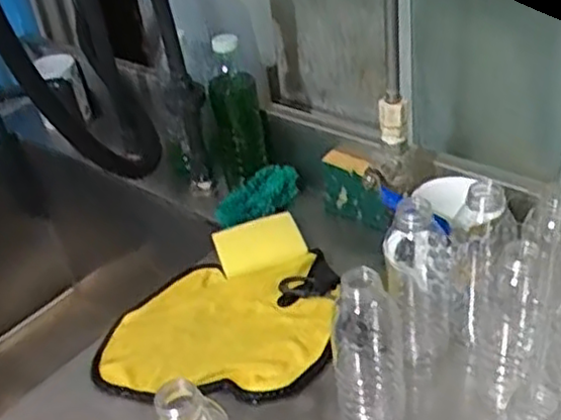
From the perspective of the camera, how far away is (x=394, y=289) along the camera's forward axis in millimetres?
692

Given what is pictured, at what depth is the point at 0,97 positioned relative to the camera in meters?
1.217

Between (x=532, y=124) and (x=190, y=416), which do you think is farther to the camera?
(x=532, y=124)

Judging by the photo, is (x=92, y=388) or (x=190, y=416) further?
(x=92, y=388)

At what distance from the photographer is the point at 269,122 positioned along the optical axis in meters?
0.968

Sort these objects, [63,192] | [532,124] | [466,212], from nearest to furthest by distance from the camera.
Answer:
[466,212] → [532,124] → [63,192]

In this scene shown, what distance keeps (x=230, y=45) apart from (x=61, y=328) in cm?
69.4

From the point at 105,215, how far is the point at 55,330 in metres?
0.231

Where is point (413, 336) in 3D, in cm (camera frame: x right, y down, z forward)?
(12.8, 12.1, 69.7)

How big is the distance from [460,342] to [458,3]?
374 mm

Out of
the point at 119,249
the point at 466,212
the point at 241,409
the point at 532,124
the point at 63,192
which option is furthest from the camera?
the point at 119,249

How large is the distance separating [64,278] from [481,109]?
93.2 centimetres

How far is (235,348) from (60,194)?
0.629 metres

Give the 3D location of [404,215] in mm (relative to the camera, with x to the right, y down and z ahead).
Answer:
(108, 5, 631)

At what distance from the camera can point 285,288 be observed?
810 millimetres

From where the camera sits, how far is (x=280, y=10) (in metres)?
1.029

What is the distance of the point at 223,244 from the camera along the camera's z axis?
34.08 inches

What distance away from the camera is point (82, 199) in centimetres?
130.3

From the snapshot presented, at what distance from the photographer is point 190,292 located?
2.707 ft

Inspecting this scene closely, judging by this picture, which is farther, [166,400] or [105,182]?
[105,182]

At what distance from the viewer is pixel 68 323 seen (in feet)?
4.415

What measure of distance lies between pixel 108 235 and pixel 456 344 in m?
0.909

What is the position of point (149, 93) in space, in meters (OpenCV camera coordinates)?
(-0.202, -0.180, 1.124)
